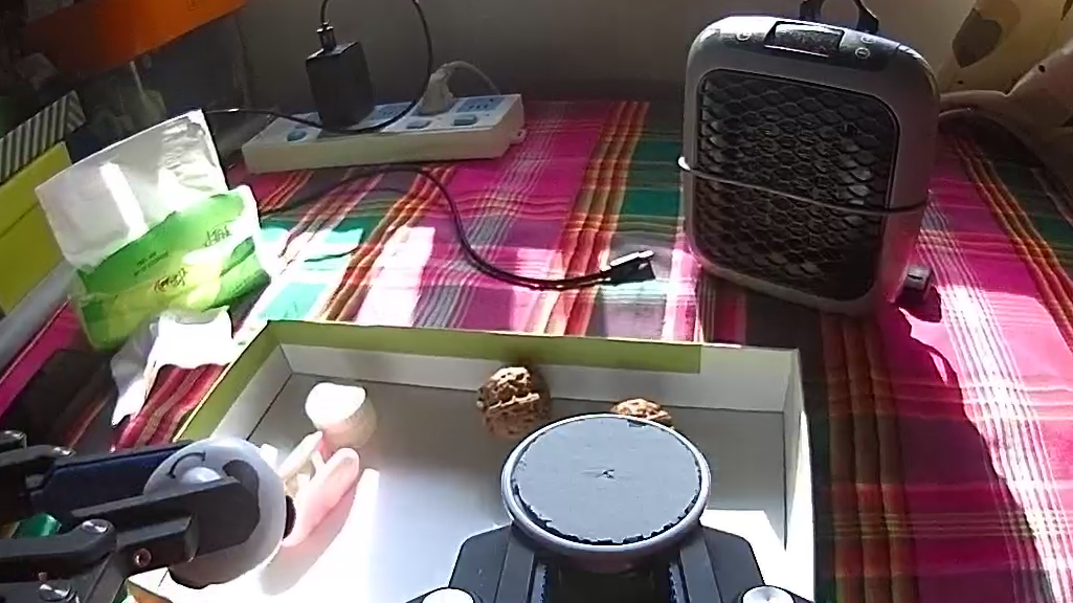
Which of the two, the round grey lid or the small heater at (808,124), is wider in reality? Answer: The small heater.
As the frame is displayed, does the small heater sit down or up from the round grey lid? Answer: Up.
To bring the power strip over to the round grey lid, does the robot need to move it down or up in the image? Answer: Down.
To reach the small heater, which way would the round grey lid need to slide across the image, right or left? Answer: Right.
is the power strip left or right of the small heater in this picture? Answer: Left.
